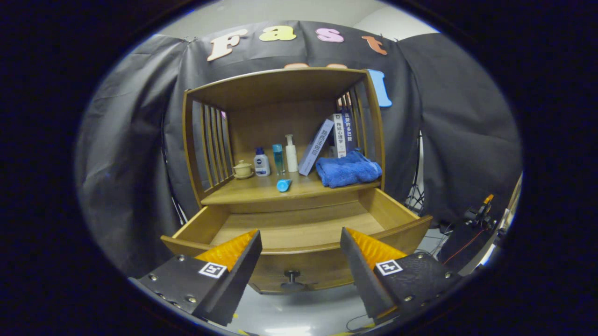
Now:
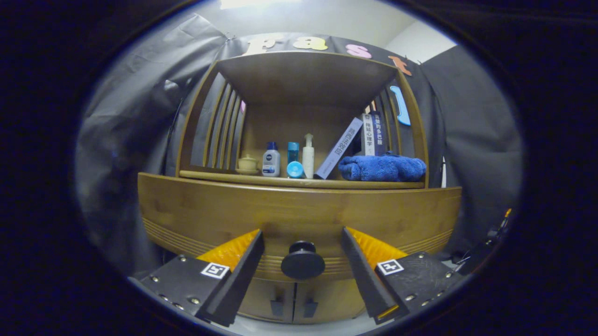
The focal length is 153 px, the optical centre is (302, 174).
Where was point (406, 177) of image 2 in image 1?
[364, 181]
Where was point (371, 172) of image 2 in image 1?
[335, 182]
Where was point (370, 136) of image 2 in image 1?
[341, 135]
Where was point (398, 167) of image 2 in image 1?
[357, 176]
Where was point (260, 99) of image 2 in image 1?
[238, 106]
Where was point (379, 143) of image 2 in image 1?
[349, 139]
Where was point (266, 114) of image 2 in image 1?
[246, 118]
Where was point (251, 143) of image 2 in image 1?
[240, 147]
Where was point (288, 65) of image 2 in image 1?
[257, 82]
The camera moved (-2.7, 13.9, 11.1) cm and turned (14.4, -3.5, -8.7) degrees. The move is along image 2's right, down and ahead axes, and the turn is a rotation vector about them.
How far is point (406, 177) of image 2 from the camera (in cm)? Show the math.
In image 1: (364, 181)
Lens distortion: too large to triangulate
Estimated depth ≈ 25.5 cm
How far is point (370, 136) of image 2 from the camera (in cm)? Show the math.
In image 1: (341, 135)
Lens distortion: too large to triangulate
Estimated depth ≈ 44.5 cm
